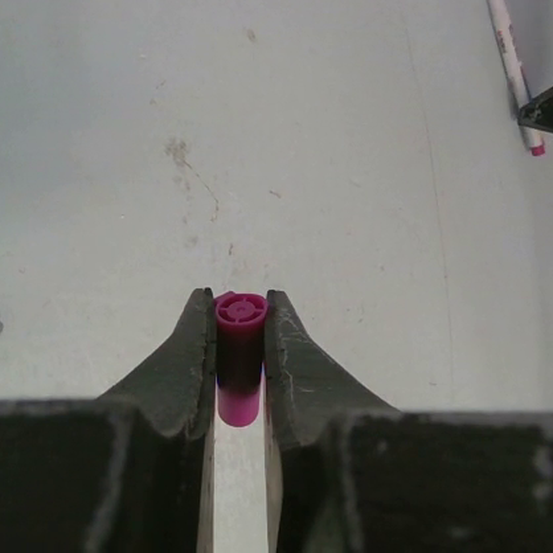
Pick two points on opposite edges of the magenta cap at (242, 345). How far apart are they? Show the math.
Real size ≈ 3.1 cm
Endpoints: (242, 293), (242, 426)
Size in pixels = 426 − 293 = 133 px
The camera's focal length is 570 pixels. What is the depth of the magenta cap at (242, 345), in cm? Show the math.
Depth = focal length × real size / size in pixels = 570 × 3.1 / 133 = 13.3 cm
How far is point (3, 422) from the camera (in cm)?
3.4
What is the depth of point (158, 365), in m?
0.09
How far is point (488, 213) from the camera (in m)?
0.38
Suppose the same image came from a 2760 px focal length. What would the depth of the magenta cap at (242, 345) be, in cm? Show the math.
Depth = focal length × real size / size in pixels = 2760 × 3.1 / 133 = 64.3 cm
